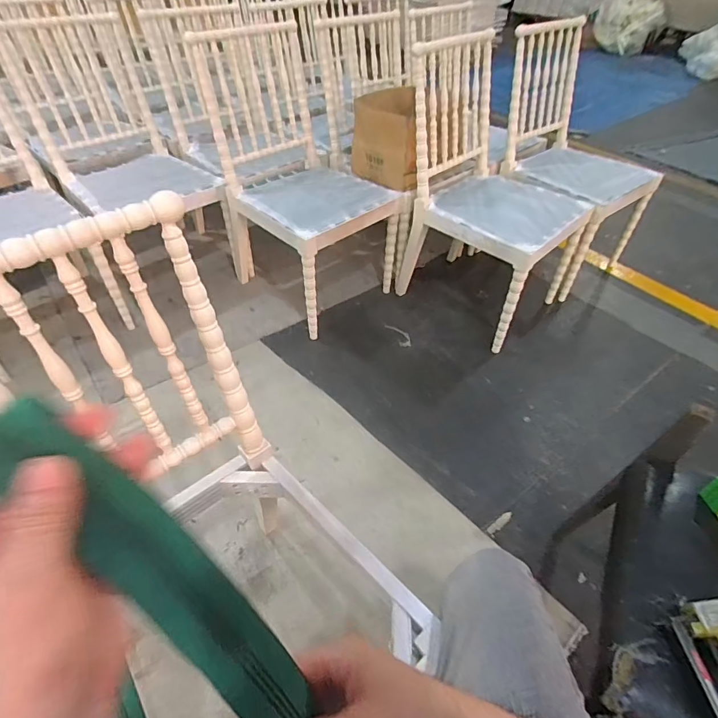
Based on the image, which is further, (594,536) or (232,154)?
(232,154)

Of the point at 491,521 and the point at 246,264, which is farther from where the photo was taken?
the point at 246,264

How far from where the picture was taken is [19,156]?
4.968 ft

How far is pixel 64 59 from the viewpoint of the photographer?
1.485 metres

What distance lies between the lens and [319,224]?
55.12 inches

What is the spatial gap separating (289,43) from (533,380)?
140.3cm

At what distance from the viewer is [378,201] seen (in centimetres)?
152.7

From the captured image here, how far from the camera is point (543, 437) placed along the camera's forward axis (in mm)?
1336

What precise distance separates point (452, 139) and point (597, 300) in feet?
2.936

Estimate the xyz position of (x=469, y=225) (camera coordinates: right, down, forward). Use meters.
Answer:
(0.355, -0.430, 1.405)

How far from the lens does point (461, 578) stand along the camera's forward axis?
0.581 meters

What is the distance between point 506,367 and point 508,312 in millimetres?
223

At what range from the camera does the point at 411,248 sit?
5.420 feet

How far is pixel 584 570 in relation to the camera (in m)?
1.041

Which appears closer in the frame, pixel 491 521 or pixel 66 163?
pixel 491 521

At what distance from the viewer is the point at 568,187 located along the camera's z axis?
157.4 cm

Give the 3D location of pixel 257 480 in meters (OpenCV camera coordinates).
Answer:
(-0.181, 0.216, 0.778)

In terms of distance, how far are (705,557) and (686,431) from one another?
188 mm

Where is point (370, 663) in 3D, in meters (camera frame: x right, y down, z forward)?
(0.009, 0.237, 0.340)

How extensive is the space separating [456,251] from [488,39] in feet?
2.656

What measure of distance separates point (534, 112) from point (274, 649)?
1.960m

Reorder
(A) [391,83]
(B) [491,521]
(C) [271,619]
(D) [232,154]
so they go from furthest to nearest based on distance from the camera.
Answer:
(A) [391,83], (D) [232,154], (B) [491,521], (C) [271,619]

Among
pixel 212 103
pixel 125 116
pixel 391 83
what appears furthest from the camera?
pixel 391 83
